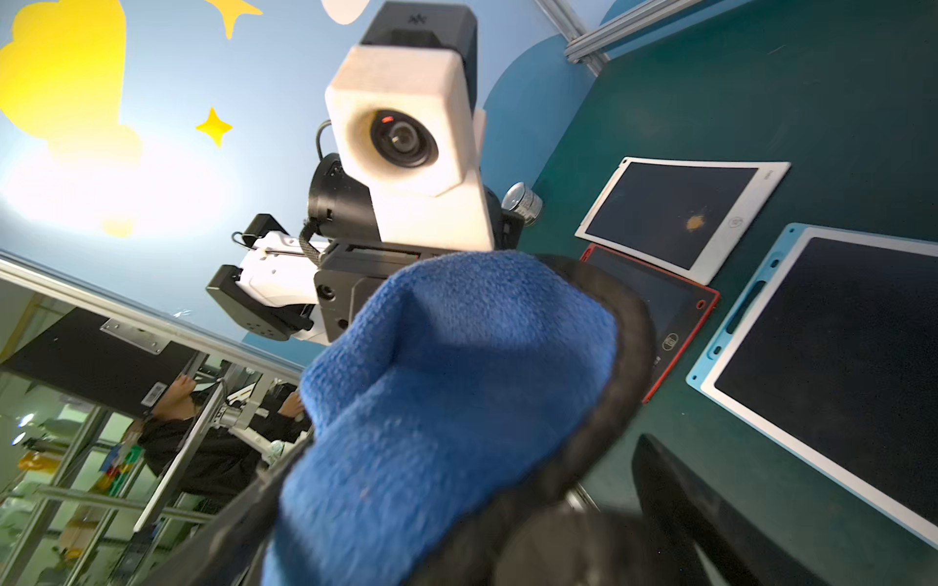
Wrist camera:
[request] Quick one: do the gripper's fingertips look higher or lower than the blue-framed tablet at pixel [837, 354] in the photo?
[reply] Lower
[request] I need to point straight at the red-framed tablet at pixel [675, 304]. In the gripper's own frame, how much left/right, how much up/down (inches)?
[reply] Right by 9.8 inches, down by 4.6 inches
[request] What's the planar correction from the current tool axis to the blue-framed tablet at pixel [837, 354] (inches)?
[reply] Right by 12.0 inches, down by 3.4 inches
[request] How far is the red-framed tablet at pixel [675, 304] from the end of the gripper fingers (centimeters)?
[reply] 39.5 centimeters
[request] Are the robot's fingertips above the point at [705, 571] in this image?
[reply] Yes
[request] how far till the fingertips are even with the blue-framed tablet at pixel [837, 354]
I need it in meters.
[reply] 0.157 meters
